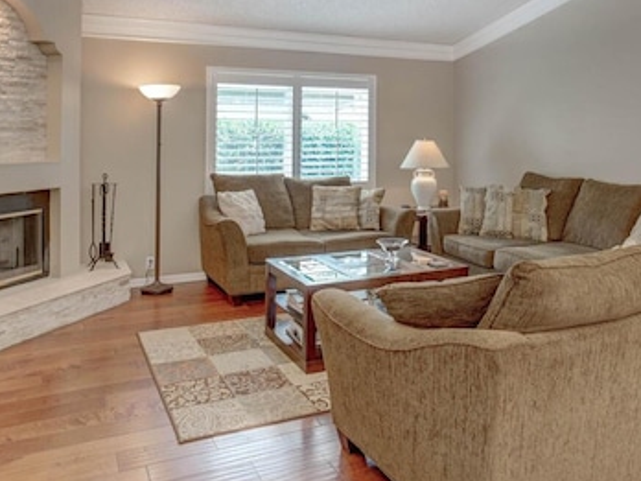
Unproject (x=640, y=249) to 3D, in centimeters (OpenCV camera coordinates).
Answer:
(103, 3, 180)

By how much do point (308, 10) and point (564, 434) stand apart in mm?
4304

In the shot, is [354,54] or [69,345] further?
[354,54]

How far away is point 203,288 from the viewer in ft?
17.5

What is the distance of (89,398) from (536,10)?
4755 mm

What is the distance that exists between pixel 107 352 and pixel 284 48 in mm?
3373

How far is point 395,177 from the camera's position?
639cm

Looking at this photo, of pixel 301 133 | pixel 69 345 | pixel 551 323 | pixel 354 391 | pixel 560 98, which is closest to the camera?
pixel 551 323

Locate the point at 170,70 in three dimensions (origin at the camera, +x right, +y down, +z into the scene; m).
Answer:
(-1.40, -1.61, 5.36)

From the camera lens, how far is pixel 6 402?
3105 millimetres

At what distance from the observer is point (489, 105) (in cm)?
593

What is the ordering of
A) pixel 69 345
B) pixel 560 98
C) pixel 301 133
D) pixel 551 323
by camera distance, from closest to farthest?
pixel 551 323
pixel 69 345
pixel 560 98
pixel 301 133

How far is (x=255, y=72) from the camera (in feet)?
18.4

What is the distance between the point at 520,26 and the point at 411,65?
53.0 inches

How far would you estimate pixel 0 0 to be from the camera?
4090mm

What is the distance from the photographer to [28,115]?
175 inches

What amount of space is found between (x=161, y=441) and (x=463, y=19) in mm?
4656

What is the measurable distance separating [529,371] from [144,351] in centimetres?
274

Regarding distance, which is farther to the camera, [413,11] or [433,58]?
[433,58]

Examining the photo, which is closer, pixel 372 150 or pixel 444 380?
pixel 444 380

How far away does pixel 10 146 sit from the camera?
14.1ft

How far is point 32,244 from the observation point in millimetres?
4638

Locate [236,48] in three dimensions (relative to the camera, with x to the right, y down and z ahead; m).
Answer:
(-0.82, -1.90, 5.53)
